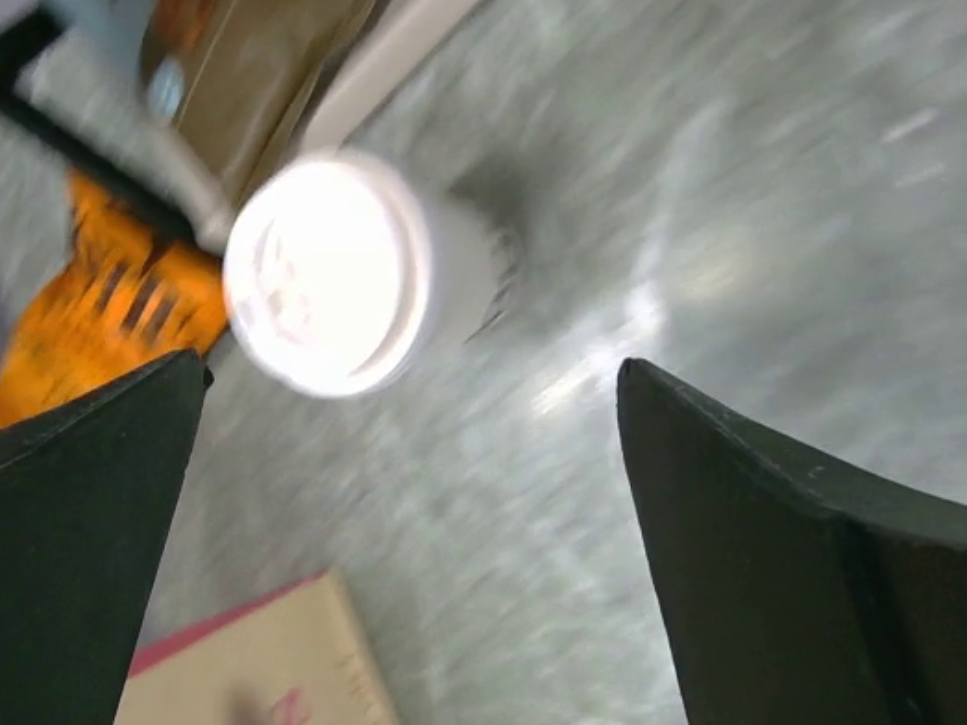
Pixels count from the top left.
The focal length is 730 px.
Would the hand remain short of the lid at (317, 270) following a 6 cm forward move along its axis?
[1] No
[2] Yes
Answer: 2
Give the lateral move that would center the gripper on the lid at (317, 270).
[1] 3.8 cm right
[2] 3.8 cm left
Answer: 2
